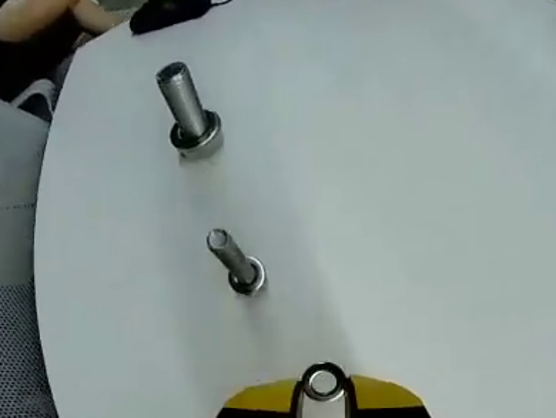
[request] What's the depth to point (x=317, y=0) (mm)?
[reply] 313 mm.
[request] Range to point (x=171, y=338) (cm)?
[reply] 15.3 cm.
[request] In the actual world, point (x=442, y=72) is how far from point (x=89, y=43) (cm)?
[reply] 48.8 cm.
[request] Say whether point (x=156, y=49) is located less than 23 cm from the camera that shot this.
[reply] Nope.
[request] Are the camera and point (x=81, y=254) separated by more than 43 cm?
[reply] Nope.
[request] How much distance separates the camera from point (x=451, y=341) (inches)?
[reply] 5.4 in.
